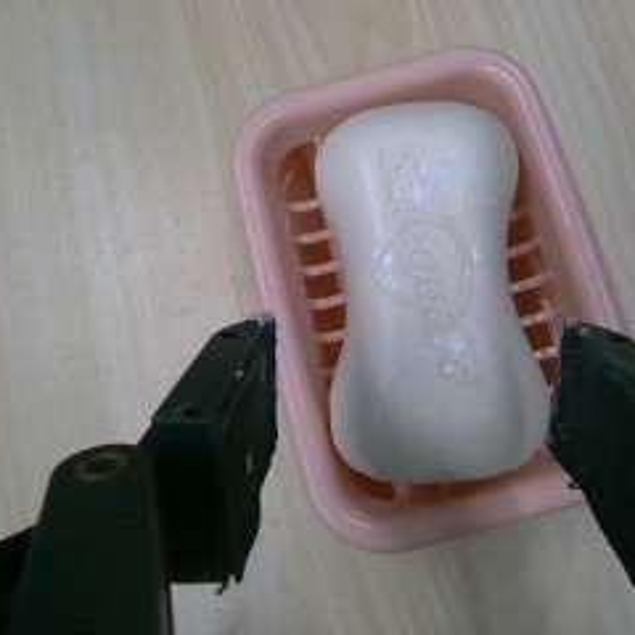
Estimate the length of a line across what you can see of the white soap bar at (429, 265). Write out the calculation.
Actual size ≈ 8.9 cm
Endpoints: (419, 105), (443, 482)
Size in pixels = √((443 - 419)² + (482 - 105)²) = 378 px
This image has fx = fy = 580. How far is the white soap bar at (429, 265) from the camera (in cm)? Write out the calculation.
Distance from the camera = focal length × actual size / size in pixels = 580 × 8.9 / 378 = 13.7 cm
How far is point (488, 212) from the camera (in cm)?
13.2
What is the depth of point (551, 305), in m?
0.15
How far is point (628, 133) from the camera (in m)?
0.18
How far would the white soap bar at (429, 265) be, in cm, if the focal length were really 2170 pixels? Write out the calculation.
Distance from the camera = focal length × actual size / size in pixels = 2170 × 8.9 / 378 = 51.1 cm
